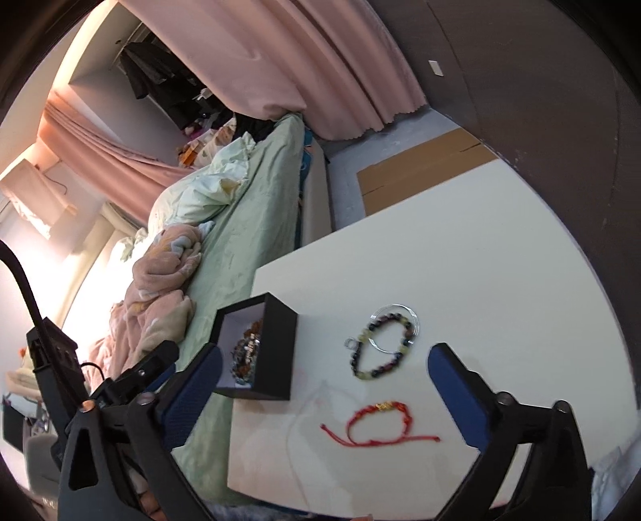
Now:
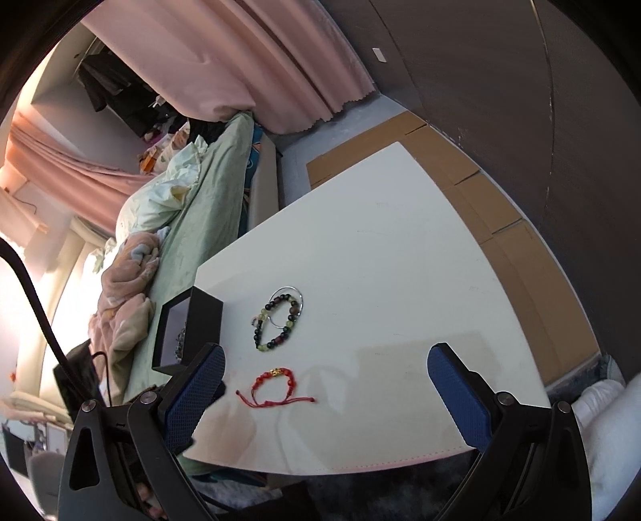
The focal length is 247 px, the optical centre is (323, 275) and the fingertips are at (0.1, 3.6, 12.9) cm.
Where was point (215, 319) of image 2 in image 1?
[289, 334]
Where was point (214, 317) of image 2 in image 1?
[289, 332]
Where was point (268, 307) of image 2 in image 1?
[372, 327]
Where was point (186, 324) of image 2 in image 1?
[257, 337]
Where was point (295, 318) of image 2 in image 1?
[410, 343]
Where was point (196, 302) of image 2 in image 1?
[271, 311]
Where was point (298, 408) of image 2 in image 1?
[418, 449]
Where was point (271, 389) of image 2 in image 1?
[377, 426]
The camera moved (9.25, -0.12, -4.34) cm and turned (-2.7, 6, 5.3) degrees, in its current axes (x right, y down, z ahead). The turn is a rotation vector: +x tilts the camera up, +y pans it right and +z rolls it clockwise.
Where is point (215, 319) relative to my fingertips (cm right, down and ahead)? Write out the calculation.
Same point in image 1: (289, 334)
Lens distortion: too large to triangulate
Depth: about 32.7 cm
Right of the camera: about -15.5 cm
Down from the camera: about 6.3 cm
Offset = (right, down, depth) - fingertips = (-15.5, 6.3, 32.7) - (0.1, 3.6, 12.9) = (-15.6, 2.7, 19.8) cm
Between the fingers? no
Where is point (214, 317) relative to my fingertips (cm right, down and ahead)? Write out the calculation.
Same point in image 1: (289, 332)
Lens distortion: too large to triangulate
Depth: about 32.8 cm
Right of the camera: about -15.6 cm
Down from the camera: about 6.1 cm
Offset = (right, down, depth) - fingertips = (-15.6, 6.1, 32.8) - (0.1, 3.6, 12.9) = (-15.7, 2.5, 19.9) cm
Between the fingers? no
